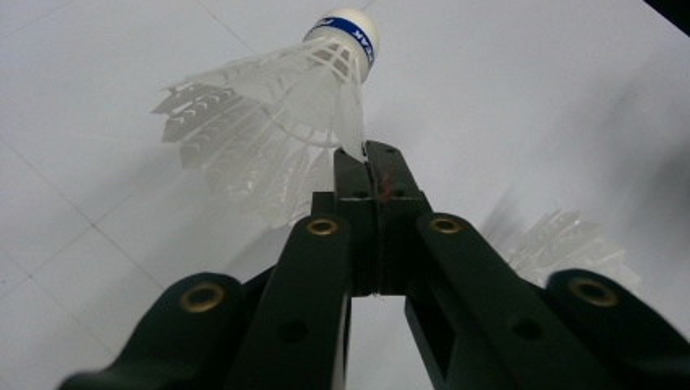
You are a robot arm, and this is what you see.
Question: How far into the scene is the spot at column 493, row 225, counting from the camera (mm)? Leave out the unit.
Answer: 205

Question: How far into the scene is the spot at column 492, row 317, counting from the camera (mm)? Leave out the unit.
Answer: 52

Question: How far into the scene is the spot at column 462, row 171, counting from the camera (mm)? Leave out the unit.
Answer: 211

Question: How far into the scene is the spot at column 433, row 43, counting from the camera (mm)? Leave out the unit.
Answer: 235

Question: How far into the scene is the spot at column 449, row 155, counting from the camera (mm)? Leave out the unit.
Answer: 212

Question: How far into the scene is the spot at column 209, row 36, counting from the camera (mm)? Leave out the unit.
Answer: 199

Question: the camera and the spot at column 8, row 109 less than 80 mm apart? True or false?
Answer: false

